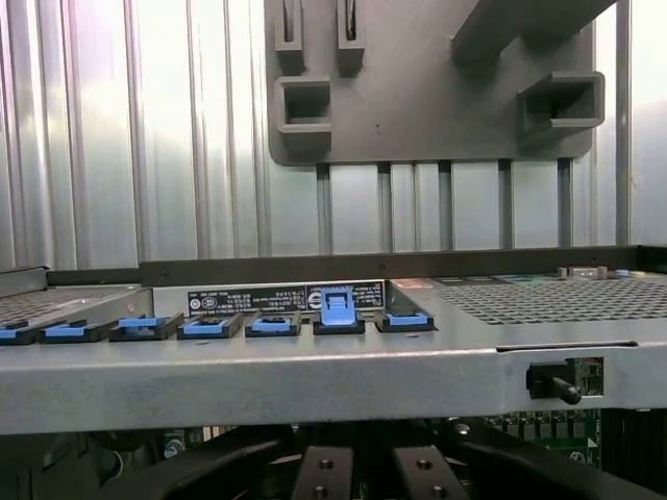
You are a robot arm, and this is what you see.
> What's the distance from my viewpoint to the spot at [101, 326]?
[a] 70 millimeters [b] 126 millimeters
b
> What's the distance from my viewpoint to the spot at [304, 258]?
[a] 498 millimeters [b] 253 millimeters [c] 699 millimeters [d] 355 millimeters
b
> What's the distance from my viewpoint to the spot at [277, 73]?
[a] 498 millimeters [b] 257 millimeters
b
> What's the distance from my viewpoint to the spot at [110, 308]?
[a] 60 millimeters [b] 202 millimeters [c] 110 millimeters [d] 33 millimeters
b
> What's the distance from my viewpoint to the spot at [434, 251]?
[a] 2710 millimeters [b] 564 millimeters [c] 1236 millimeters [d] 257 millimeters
d
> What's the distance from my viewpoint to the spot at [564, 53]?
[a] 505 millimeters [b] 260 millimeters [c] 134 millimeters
b
